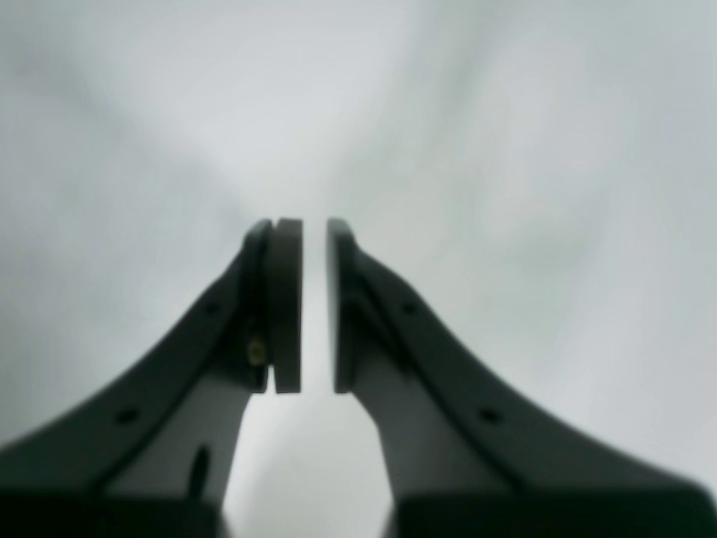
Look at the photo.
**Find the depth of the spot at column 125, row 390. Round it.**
2 inches, roughly.

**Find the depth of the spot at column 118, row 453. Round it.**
2 inches, roughly.

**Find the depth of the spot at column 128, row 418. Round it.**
2 inches, roughly.

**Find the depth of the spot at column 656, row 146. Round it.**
12 inches, roughly.

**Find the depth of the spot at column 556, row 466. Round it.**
2 inches, roughly.

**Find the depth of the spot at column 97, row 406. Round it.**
2 inches, roughly.

